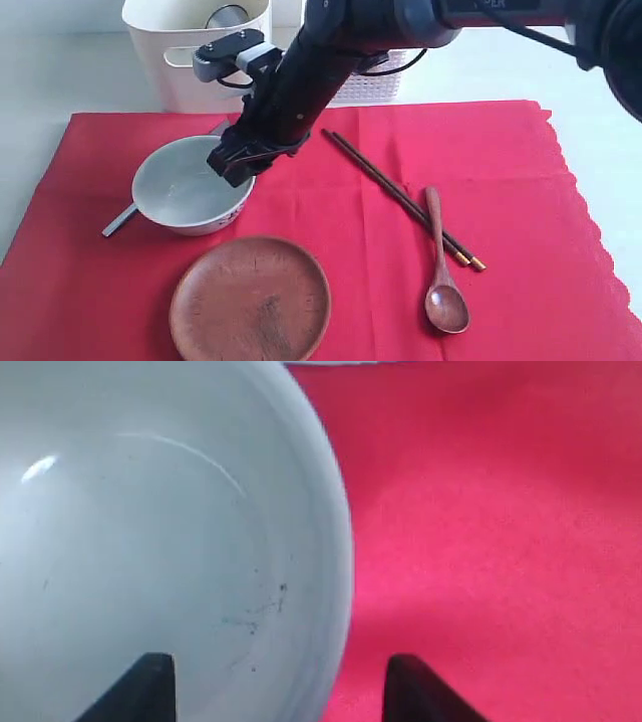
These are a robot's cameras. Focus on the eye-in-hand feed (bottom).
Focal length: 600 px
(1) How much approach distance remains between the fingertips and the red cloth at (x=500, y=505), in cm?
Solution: 4.6
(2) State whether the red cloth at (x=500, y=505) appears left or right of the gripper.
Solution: right
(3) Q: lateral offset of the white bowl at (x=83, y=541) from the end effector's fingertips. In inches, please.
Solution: 2.2 left
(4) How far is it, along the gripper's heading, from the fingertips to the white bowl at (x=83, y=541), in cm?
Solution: 5.9
